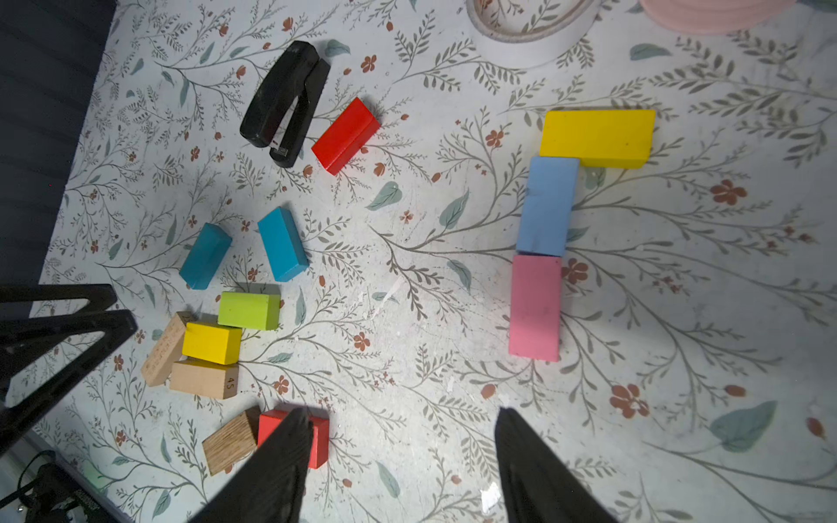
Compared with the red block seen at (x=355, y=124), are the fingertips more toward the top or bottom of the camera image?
bottom
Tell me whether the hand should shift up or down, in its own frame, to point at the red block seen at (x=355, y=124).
up
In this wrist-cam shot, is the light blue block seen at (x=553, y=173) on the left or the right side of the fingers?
right
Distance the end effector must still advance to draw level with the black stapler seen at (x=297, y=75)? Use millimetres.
241
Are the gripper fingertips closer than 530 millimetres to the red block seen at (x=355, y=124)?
yes
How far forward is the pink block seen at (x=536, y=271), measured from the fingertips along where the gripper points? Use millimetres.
102
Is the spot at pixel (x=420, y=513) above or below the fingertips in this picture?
below
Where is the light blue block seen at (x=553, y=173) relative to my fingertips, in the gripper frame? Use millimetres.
right by 95; up by 48; forward by 132
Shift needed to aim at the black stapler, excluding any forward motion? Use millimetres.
left by 100; up by 106
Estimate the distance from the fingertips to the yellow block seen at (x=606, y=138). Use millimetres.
194
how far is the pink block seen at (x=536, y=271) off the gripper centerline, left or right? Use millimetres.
right by 82
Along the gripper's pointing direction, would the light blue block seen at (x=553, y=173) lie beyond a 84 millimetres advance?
yes
